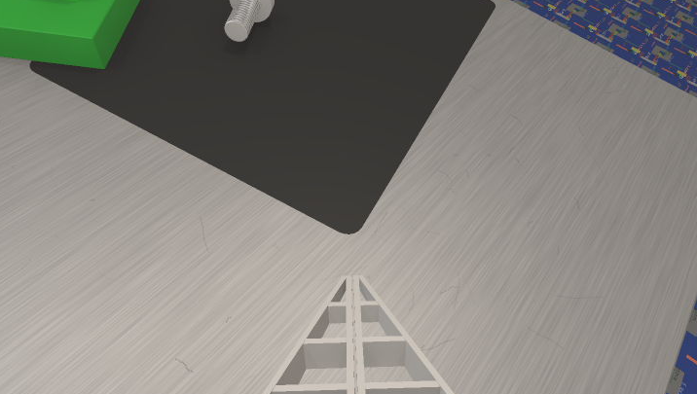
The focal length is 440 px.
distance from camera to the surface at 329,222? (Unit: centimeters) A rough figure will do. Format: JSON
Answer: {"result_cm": 30}
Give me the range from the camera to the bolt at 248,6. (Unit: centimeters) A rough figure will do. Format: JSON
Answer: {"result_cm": 38}
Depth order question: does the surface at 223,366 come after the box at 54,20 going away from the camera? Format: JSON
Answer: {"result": false}
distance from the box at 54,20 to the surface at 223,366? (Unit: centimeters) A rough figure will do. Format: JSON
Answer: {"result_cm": 28}
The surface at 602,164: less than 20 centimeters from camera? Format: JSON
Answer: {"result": false}
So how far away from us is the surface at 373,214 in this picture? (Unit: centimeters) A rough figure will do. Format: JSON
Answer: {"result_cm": 31}
